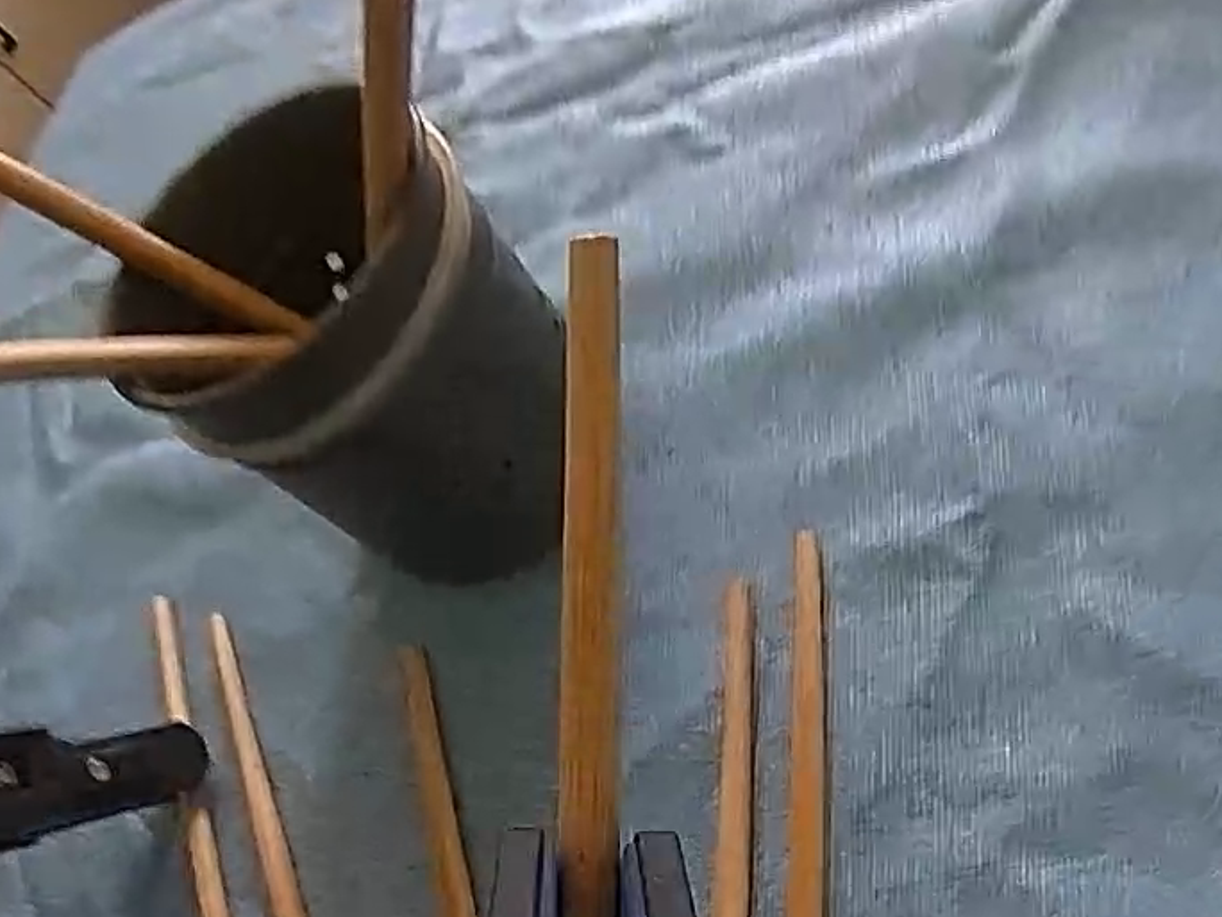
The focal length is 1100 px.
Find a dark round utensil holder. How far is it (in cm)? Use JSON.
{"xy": [415, 412], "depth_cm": 21.0}
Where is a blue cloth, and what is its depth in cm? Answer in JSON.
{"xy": [1090, 249], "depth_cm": 22.9}
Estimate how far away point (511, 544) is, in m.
0.257
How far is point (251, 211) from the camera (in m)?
0.232
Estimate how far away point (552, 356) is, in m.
0.240
